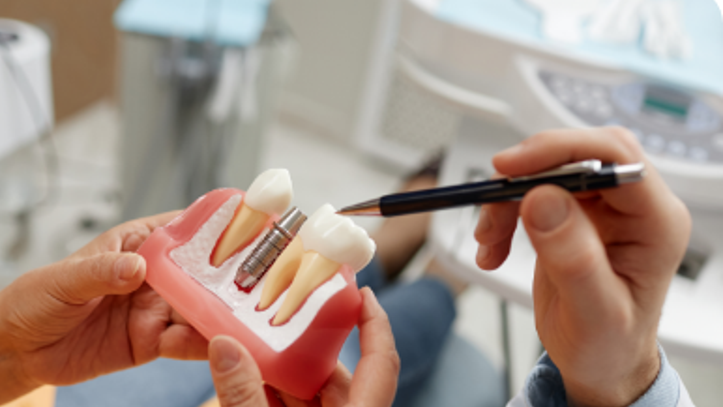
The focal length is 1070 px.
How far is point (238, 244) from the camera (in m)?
0.56
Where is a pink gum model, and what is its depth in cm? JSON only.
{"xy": [221, 319], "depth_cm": 52.9}
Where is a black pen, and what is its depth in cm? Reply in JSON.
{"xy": [499, 188], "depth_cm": 46.6}
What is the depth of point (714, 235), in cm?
75.7
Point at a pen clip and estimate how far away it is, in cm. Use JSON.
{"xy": [564, 171], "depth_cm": 44.6}
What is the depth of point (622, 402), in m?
0.52
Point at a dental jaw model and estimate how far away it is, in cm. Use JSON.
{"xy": [283, 289], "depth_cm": 54.7}
